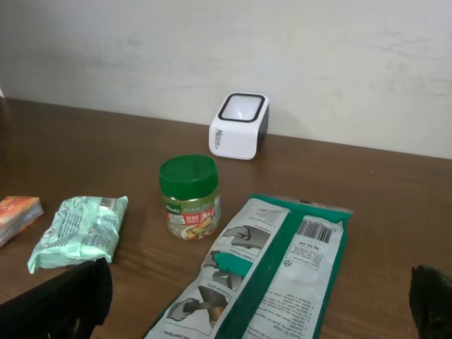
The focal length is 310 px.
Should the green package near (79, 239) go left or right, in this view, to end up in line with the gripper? right
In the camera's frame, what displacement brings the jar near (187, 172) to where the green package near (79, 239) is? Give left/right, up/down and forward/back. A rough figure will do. 109 mm left, 69 mm down, 22 mm back
